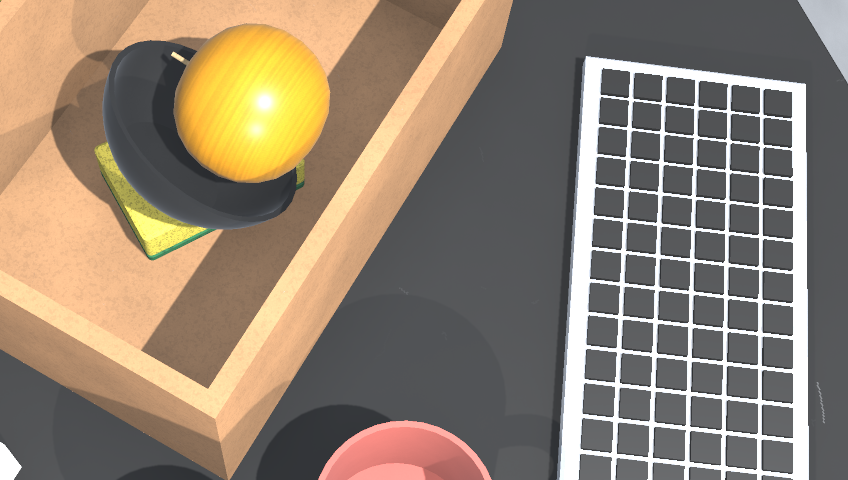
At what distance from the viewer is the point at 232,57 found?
68.5 cm

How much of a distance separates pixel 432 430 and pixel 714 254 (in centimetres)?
20.7

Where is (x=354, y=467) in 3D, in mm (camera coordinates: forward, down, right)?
(715, 114, -35)

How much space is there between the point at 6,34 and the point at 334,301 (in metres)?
0.212

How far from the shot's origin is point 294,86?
0.688 m

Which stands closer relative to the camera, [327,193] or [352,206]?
[352,206]

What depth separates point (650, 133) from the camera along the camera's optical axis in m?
0.807

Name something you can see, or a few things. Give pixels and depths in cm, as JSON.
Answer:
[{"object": "keyboard", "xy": [687, 278], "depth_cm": 77.4}]

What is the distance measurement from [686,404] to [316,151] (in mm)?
246

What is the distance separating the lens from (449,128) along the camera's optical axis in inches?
32.08

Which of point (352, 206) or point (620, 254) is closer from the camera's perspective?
point (352, 206)

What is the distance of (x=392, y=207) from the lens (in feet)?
2.527

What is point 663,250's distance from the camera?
779 millimetres

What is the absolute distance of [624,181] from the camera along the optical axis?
2.604 feet

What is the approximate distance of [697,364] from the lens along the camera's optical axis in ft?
2.478

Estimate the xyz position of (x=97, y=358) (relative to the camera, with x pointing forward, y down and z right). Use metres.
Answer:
(0.639, 0.053, -0.146)

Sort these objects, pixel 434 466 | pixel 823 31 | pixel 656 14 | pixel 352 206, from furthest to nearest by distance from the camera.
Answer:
pixel 823 31 → pixel 656 14 → pixel 434 466 → pixel 352 206

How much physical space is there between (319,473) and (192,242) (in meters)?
0.145
